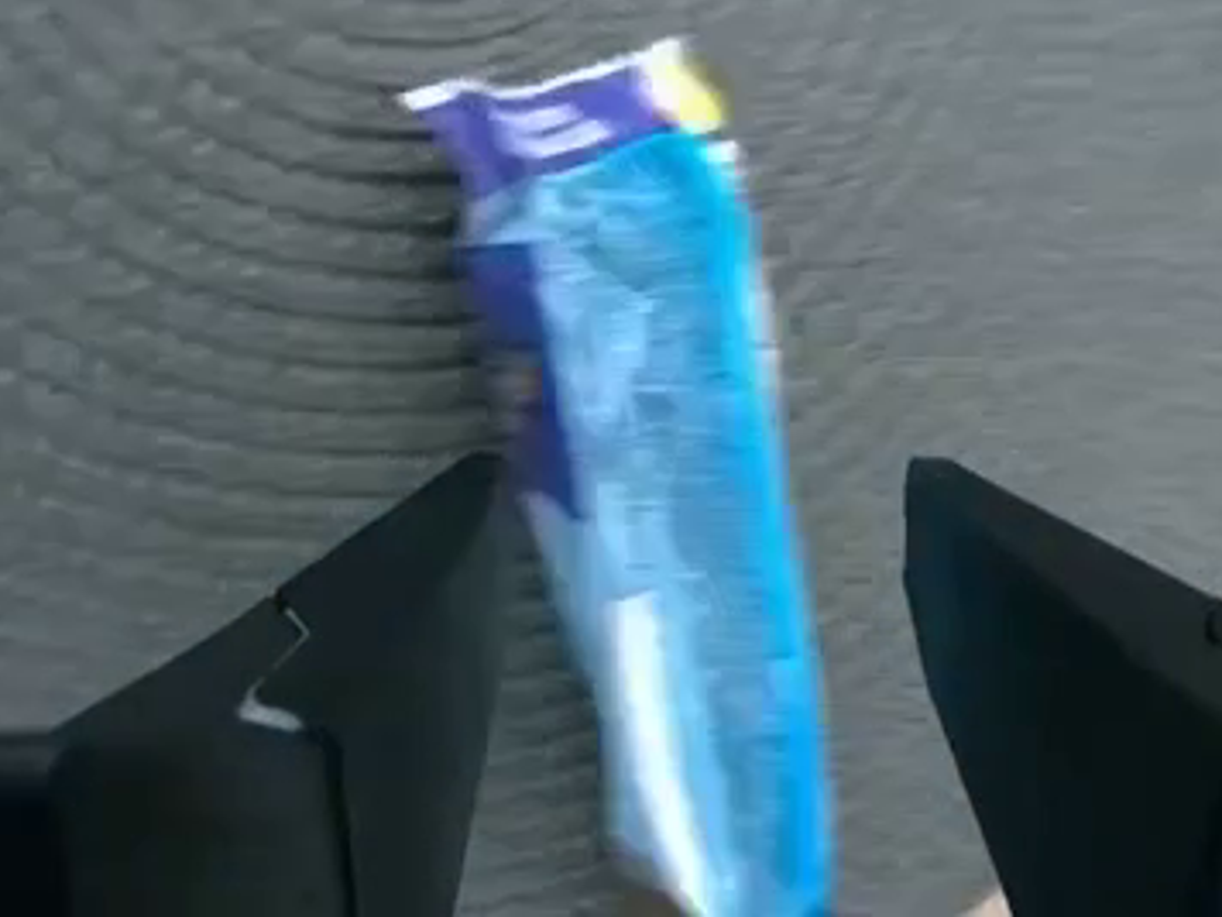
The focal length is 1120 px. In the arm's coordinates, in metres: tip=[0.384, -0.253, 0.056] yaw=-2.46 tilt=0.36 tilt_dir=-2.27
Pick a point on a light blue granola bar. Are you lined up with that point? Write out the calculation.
Light blue granola bar: pixel (650, 472)
Where the gripper would land: (663, 457)
Gap right in the image ≈ -0.001 m
Gap up in the image ≈ -0.002 m
Image right, in the arm's axes = (cos(yaw), sin(yaw)) = (cos(-2.46), sin(-2.46)) = (-0.777, -0.630)
Image up, in the arm's axes = (-sin(yaw), cos(yaw)) = (0.630, -0.777)
Move = gap right * image right + gap up * image up = -0.001 * (-0.777, -0.630) + (-0.002) * (0.630, -0.777) = (0.000, 0.002) m
New position = tip + move = (0.384, -0.253) + (0.000, 0.002) = (0.384, -0.251) m
Length of the move = sqrt(0.000^2 + 0.002^2) = 0.002 m
Lined up (within 0.02 m)? 0.002 < 0.02, so yes
